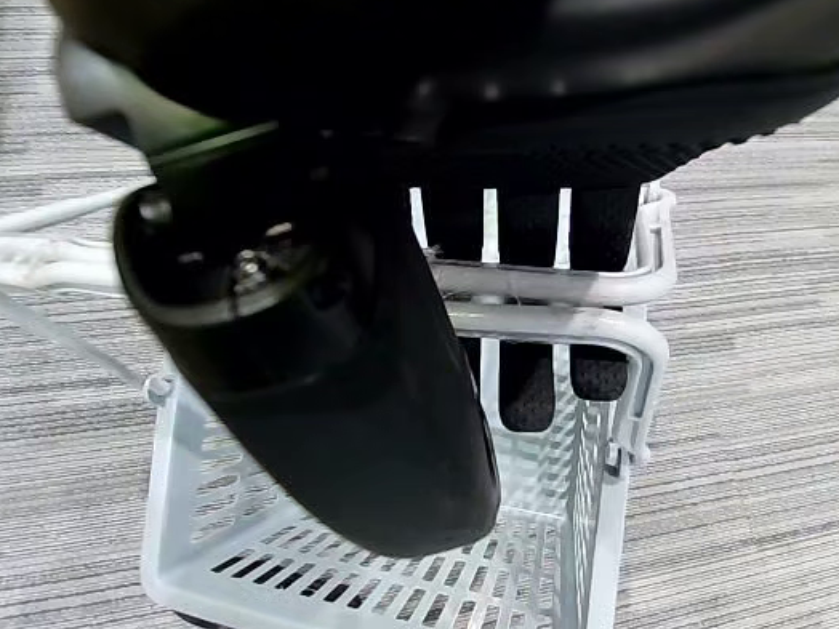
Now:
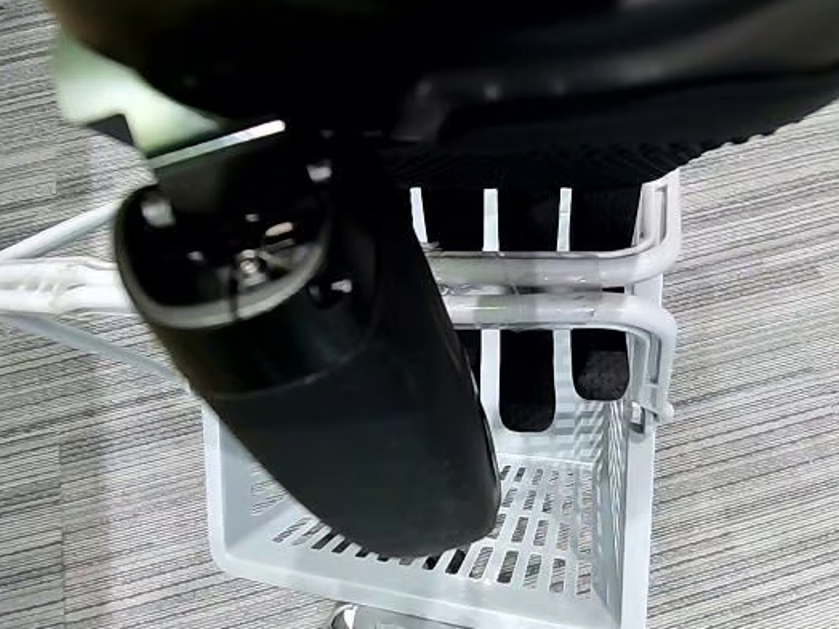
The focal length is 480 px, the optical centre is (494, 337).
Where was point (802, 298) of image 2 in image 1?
[717, 366]
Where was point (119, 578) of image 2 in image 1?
out of view
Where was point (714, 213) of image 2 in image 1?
hidden
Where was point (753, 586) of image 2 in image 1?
out of view
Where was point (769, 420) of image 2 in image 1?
[675, 480]
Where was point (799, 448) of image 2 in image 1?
[700, 511]
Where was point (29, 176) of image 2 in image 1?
out of view
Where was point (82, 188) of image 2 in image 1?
out of view
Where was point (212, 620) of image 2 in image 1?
out of view
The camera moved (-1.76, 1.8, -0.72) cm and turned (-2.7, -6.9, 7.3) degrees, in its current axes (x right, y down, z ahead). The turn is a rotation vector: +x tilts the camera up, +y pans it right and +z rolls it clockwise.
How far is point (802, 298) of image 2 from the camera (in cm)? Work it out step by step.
Match in image 1: (717, 366)
Lens distortion: small
With the camera's turn undone = (717, 366) rotated by (2.7, 6.9, -7.3) degrees = (792, 310)
Shift in y = 310 - 298 = 12 px
Pixels from centre = 310 - 337 = -27 px
Depth = (focal length * move down - pixels from centre * move ahead) / shift = (480 * 1.8 - (-27) * (-0.72)) / 12 = (864 - 19.44) / 12 = 844.56 / 12 = 70.4 cm
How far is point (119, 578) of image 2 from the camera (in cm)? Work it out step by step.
Match in image 1: out of view, so can't triangulate
Depth: about 57.8 cm
